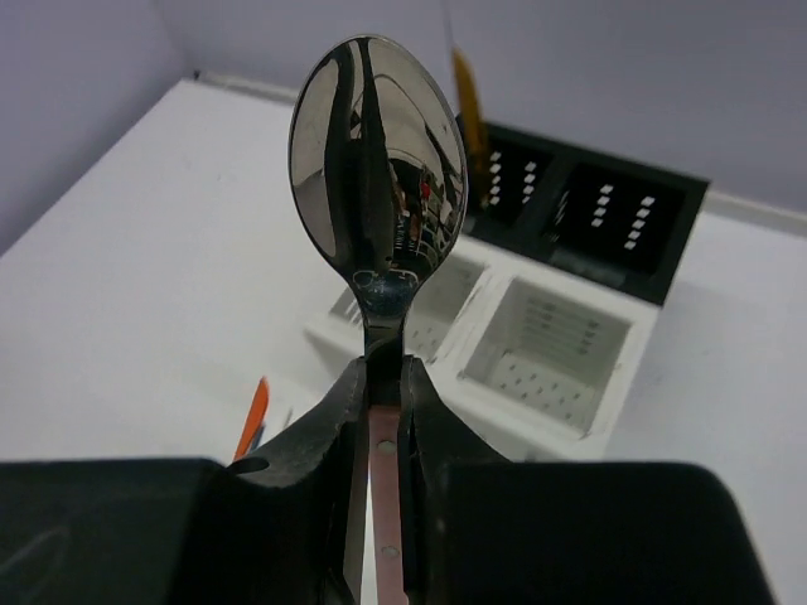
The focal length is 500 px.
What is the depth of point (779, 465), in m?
0.351
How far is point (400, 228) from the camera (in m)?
0.128
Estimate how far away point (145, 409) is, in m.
0.444
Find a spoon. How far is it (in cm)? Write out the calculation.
Position in the image: (376, 156)
Edge pixels: (313, 241), (466, 185)
Span in the image = √((466 - 313)² + (241 - 185)²) = 163 px
True span ≈ 4.2 cm
Depth = focal length × true span / span in the image = 500 × 4.2 / 163 = 12.9 cm
